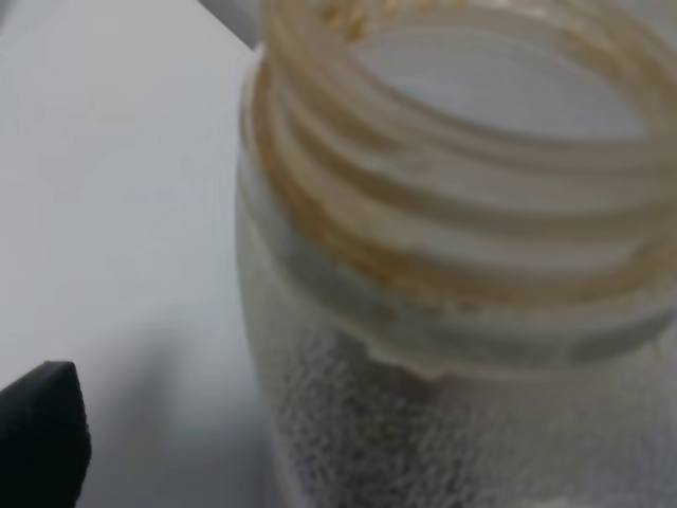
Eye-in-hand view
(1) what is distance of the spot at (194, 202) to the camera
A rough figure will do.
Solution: 0.18 m
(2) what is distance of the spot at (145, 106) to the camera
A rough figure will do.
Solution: 0.21 m
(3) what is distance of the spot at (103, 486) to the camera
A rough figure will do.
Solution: 0.14 m
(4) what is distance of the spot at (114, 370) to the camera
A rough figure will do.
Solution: 0.15 m
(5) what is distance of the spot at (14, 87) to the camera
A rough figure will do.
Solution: 0.21 m
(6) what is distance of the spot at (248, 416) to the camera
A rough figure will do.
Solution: 0.15 m
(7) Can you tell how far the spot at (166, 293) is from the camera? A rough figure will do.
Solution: 0.16 m
